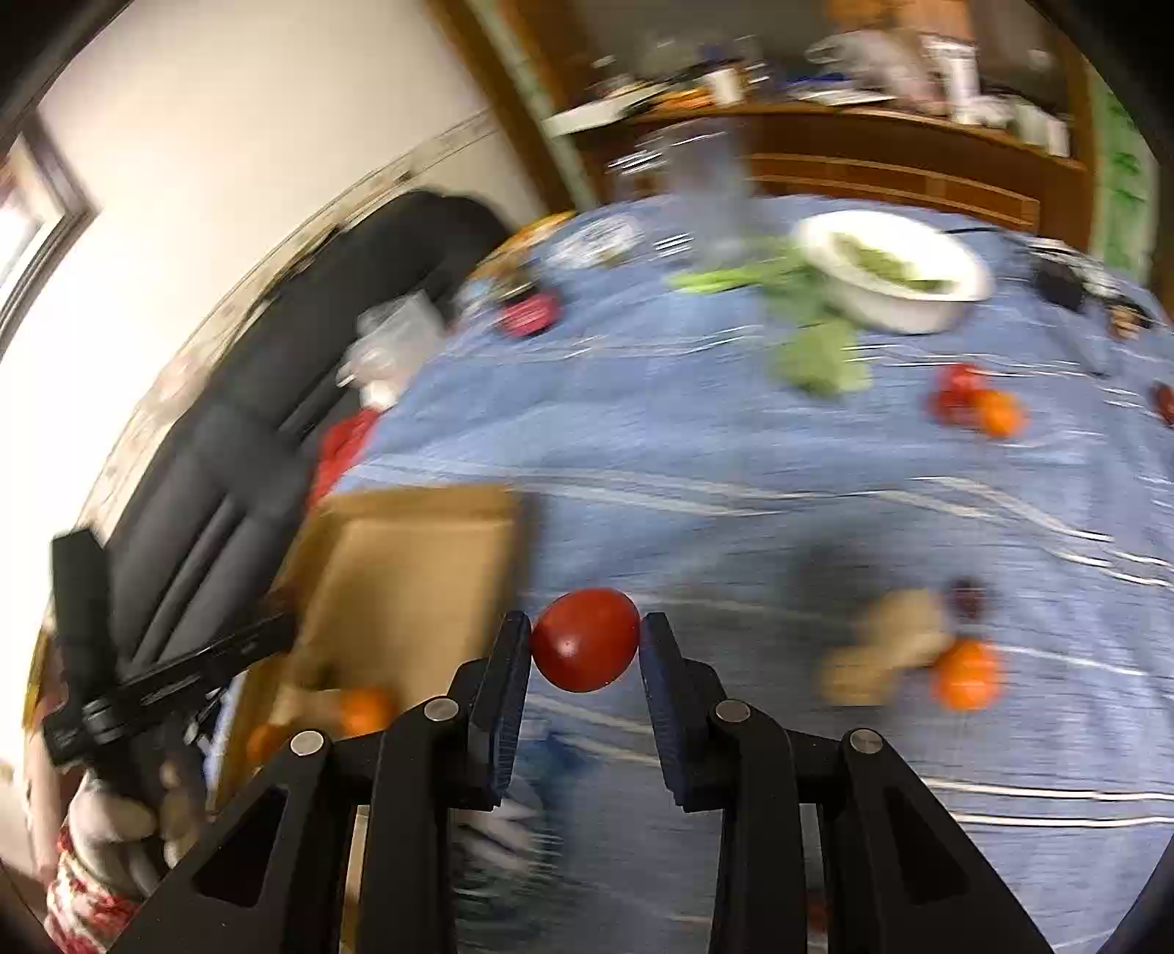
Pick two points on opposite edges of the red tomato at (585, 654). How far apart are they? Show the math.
Physical size ~ 2.8 cm
Edge pixels: (585, 588), (585, 693)
Apparent size = 693 - 588 = 105 px
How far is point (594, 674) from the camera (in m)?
0.11
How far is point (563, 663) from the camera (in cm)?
10.9
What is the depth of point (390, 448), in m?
0.40
